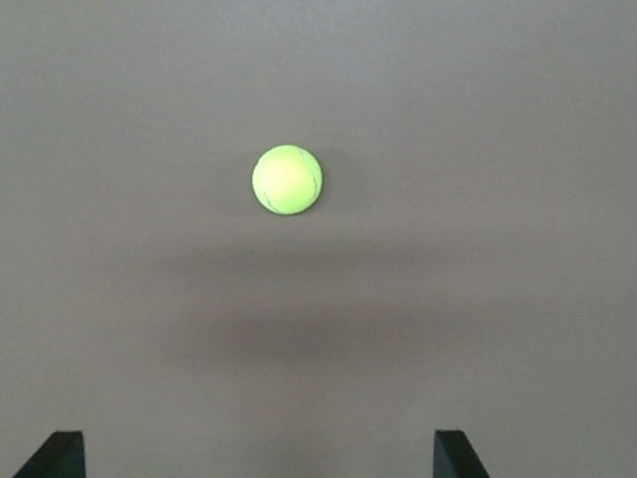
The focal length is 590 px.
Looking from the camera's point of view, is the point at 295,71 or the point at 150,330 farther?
the point at 150,330

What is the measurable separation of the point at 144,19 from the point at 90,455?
0.488 meters

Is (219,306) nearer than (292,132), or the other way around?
(292,132)

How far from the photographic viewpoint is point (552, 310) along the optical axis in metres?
0.622

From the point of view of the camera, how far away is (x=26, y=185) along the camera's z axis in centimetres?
60.6

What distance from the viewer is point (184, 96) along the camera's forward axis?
0.580 m

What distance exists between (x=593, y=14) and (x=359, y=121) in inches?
9.39

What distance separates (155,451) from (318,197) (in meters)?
0.348

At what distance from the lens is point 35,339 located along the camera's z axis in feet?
2.124

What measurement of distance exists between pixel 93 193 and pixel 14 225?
0.316 ft

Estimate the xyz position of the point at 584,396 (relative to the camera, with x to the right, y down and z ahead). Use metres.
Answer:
(0.284, 0.168, 0.644)

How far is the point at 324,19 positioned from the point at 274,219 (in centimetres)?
20.3

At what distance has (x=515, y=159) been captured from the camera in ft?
1.924

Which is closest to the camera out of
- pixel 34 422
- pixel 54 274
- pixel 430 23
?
pixel 430 23

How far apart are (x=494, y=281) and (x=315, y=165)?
223 mm

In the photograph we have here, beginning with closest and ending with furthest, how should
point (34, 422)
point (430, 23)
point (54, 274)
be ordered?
1. point (430, 23)
2. point (54, 274)
3. point (34, 422)

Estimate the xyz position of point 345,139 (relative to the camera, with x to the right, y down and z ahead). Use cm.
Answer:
(2.7, -9.9, 58.6)

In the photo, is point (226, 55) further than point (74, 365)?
No

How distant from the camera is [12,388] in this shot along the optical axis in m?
0.663

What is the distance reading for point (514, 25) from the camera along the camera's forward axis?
55.6 centimetres

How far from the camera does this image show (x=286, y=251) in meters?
0.616

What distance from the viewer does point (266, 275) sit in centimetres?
62.2

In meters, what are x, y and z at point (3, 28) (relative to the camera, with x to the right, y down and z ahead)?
(-0.313, -0.210, 0.568)
